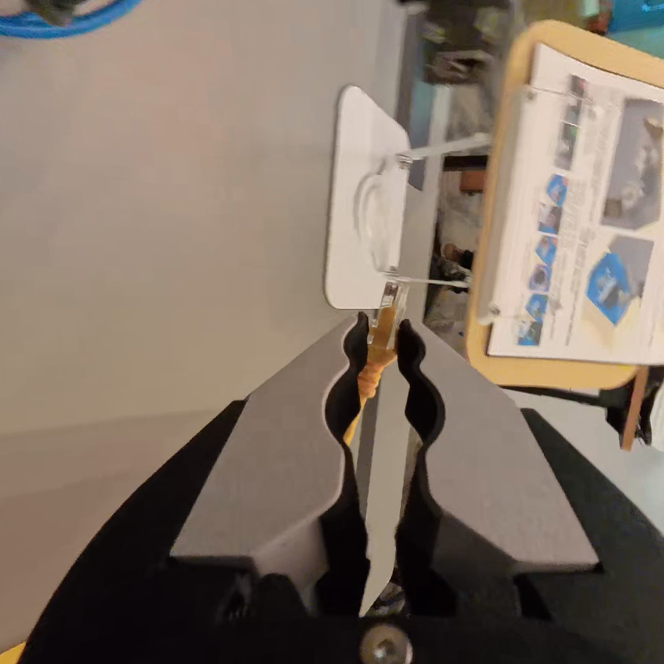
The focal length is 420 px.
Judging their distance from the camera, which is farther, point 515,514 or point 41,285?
point 41,285

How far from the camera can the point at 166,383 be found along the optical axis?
315 mm

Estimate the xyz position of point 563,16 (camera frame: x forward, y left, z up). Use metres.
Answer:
(3.332, -1.859, 2.477)

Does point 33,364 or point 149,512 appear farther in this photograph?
point 33,364

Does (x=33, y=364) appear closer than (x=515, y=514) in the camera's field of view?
No

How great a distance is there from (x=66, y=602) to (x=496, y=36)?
0.479ft

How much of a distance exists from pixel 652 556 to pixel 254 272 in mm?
346

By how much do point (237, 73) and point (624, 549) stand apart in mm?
370

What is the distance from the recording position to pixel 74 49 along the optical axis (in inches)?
9.76

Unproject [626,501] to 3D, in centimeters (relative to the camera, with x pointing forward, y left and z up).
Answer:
(6.5, -5.1, -2.9)

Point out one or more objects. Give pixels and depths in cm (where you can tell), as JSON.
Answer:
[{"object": "yellow cord", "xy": [383, 330]}, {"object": "stand", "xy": [605, 207], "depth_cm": 41.7}, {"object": "clear disc", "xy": [367, 201]}]

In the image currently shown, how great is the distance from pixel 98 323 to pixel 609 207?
46.7 cm

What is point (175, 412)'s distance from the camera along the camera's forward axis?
0.324m

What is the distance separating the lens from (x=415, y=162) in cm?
61.4

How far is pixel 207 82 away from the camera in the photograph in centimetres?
31.5

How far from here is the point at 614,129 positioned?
1.334ft

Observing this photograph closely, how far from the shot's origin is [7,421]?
0.787 ft

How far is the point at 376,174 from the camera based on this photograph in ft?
1.652
